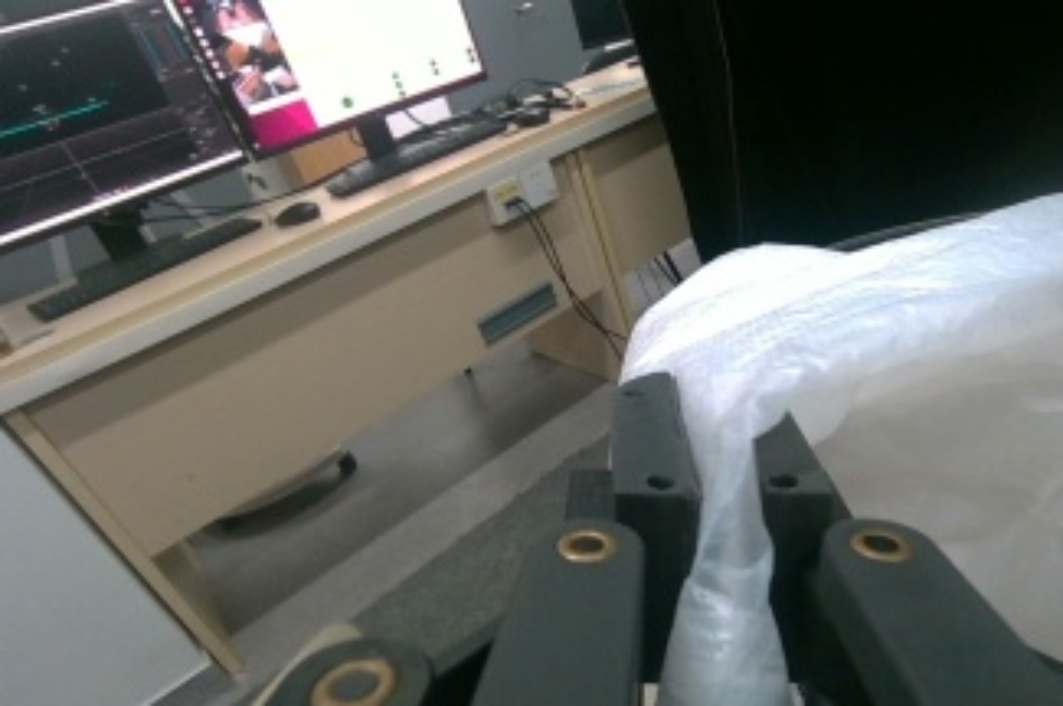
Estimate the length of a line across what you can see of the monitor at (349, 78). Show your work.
Actual span ~ 59.5 cm
Edges: (217, 78), (479, 78)
Span in pixels = 479 - 217 = 262 px
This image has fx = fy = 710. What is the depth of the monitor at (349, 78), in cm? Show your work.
Distance = focal length * actual span / span in pixels = 710 * 59.5 / 262 = 161.2 cm
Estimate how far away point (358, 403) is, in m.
1.480
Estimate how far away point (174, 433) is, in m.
1.274
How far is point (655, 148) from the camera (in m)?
1.776
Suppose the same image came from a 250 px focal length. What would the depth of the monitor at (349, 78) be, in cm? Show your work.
Distance = focal length * actual span / span in pixels = 250 * 59.5 / 262 = 56.8 cm
